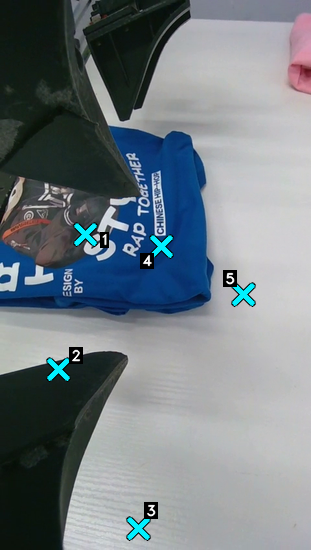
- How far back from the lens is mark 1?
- 28.1 cm
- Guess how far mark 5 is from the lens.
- 28.6 cm
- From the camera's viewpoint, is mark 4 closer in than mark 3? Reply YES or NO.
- NO
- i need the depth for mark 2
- 12.0 cm
